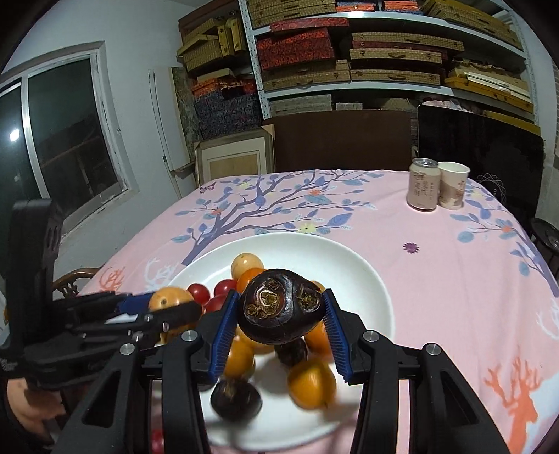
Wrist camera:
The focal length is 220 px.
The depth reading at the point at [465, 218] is 30 cm.
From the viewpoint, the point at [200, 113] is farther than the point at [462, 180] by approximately 119 cm.
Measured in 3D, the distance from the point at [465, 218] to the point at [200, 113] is 178 cm.
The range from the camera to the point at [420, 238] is 29 cm.
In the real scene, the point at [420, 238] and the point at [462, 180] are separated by 16 cm, point to point.
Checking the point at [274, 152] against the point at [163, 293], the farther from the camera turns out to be the point at [274, 152].
